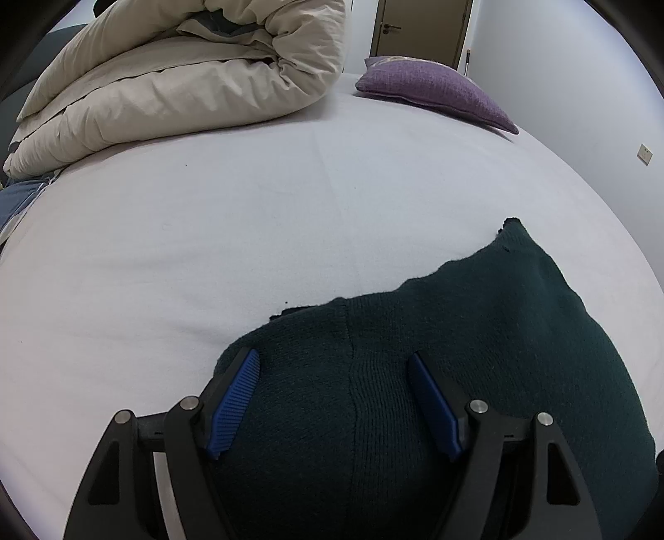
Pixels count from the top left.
> Find the distance between the spot at pixel <472, 406> and the camera. Measure in centimetres. Format: JSON
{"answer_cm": 6.8}
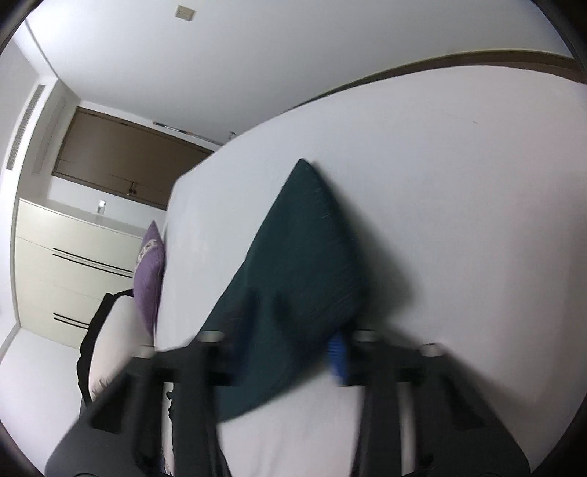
> Find the distance between the spot at pixel <145, 222> and the camera. Measure in centimetres. Format: JSON
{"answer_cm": 270.0}
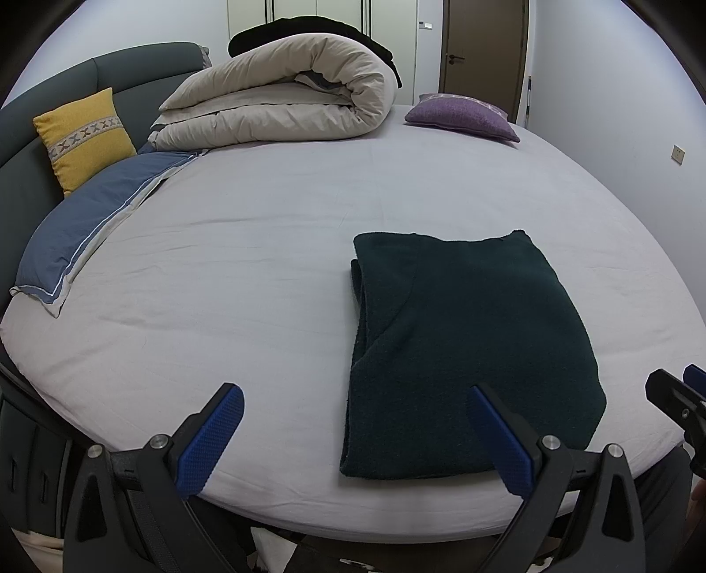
> Find the distance between the spot at pixel <307, 109> and the camera. Measure in centimetres. Format: JSON
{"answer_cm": 62.8}
